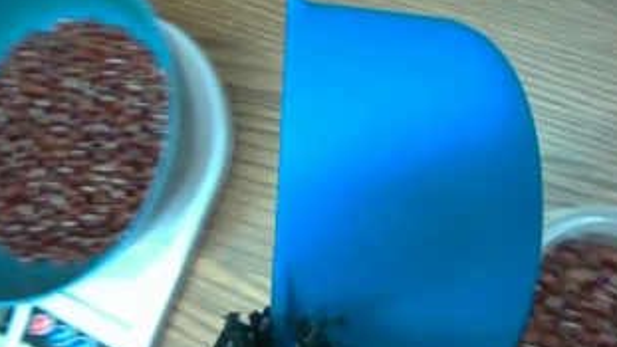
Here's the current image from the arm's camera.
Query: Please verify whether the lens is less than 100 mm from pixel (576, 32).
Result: no
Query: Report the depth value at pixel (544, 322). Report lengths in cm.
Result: I'd say 30.1 cm.
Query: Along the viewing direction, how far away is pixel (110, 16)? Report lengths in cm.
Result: About 33.8 cm from the camera.
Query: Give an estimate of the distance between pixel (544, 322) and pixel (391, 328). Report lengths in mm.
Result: 223 mm
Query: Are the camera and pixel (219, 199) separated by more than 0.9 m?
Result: no
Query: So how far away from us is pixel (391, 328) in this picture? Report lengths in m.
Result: About 0.104 m.
